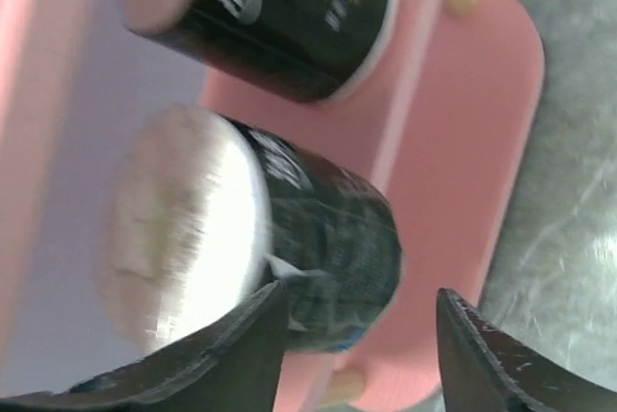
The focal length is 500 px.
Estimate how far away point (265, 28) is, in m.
0.22
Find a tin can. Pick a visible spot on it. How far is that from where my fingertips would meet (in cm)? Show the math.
Where the fingertips would meet: at (361, 296), depth ~ 14.9 cm
Tin can: at (288, 12), depth ~ 22.1 cm
Forward = object depth - fingertip depth = 22.1 - 14.9 = 7.2 cm
Right of the fingertips ~ -3.6 cm
Down from the fingertips ~ -11.9 cm
Straight-line distance = sqrt(forward**2 + right**2 + down**2) = sqrt(7.2**2 + (-3.6)**2 + (-11.9)**2) = 14.4 cm
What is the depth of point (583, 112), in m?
0.40
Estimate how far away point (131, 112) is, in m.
0.40
